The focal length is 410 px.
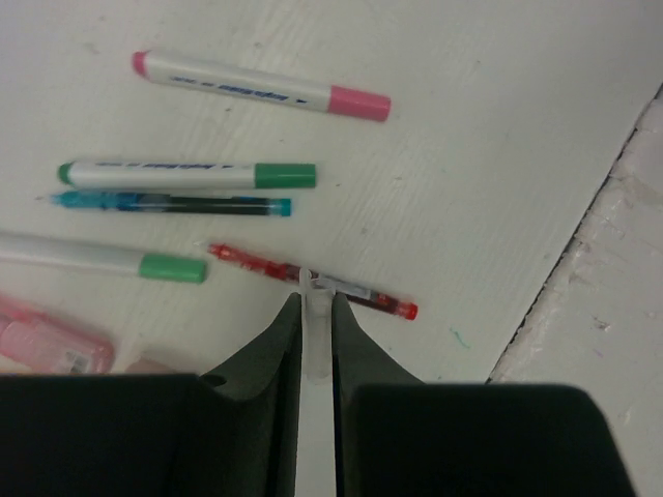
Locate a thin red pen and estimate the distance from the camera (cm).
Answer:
[249, 260], 20.9 cm

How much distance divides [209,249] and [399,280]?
103 millimetres

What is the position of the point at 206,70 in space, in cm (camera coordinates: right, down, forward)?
(-6.2, -8.6, 19.1)

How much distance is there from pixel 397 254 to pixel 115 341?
0.16 meters

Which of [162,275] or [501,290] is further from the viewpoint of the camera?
[501,290]

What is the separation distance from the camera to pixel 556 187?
222 mm

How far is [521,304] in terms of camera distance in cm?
23.4

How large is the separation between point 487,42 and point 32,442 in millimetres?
234

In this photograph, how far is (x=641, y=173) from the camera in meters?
0.22

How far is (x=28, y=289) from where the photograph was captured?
20.5 cm

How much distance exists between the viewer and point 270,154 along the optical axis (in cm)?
20.5

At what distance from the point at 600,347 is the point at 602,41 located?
170 mm

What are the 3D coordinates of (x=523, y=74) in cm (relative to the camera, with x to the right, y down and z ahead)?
(9.7, -9.3, 20.9)

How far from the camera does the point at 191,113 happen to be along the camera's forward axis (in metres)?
0.20

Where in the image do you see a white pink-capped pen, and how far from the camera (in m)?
[259, 92], 0.195 m

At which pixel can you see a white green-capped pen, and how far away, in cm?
(186,173), 19.5 cm

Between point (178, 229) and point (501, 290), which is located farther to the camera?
point (501, 290)

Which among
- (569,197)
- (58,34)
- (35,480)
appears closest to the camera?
(35,480)

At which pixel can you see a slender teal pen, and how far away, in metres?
(170,204), 0.198 metres

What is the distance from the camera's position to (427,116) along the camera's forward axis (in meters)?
0.21

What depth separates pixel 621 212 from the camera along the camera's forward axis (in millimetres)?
223
